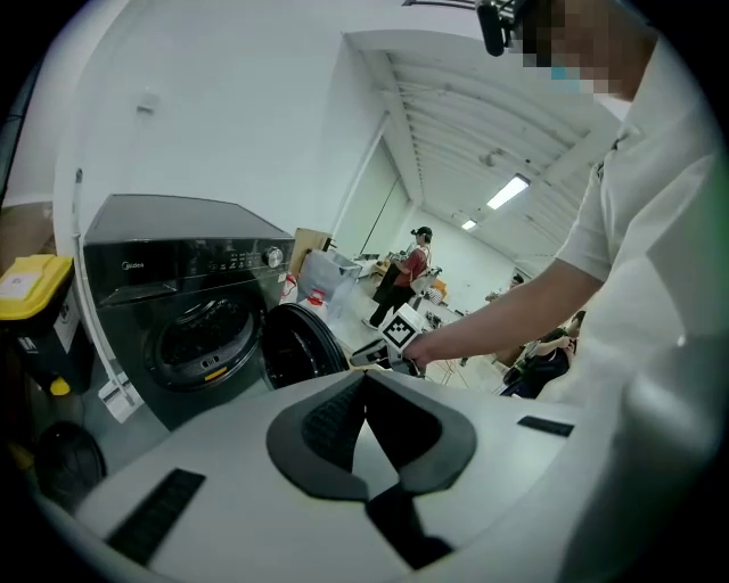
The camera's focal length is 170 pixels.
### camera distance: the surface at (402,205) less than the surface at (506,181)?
nope

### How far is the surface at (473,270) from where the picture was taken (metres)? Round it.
4.8 m

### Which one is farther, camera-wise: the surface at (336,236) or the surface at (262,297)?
the surface at (336,236)

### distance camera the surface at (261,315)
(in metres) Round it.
0.6 m

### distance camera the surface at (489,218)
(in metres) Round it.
3.2 m

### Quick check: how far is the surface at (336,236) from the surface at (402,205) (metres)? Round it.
3.1 m

